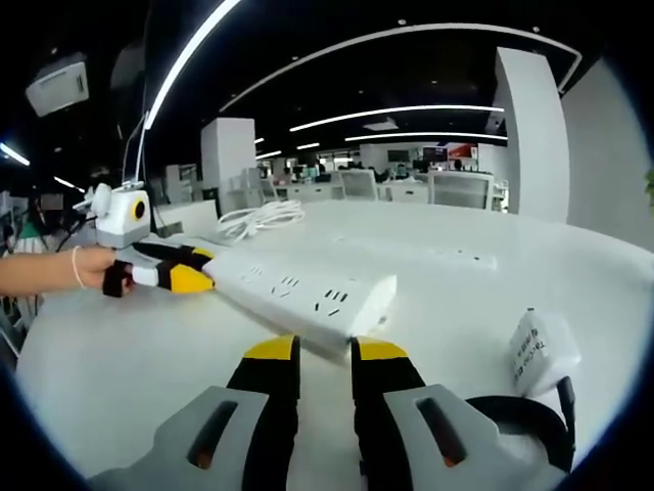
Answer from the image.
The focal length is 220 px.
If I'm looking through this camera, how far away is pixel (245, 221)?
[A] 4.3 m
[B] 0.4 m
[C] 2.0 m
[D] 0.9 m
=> [B] 0.4 m
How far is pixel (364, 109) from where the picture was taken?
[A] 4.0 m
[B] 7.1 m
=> [A] 4.0 m
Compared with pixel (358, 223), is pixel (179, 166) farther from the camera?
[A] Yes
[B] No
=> [A] Yes
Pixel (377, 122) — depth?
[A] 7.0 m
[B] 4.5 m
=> [B] 4.5 m
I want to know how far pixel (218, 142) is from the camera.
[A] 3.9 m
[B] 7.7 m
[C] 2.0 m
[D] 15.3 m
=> [A] 3.9 m
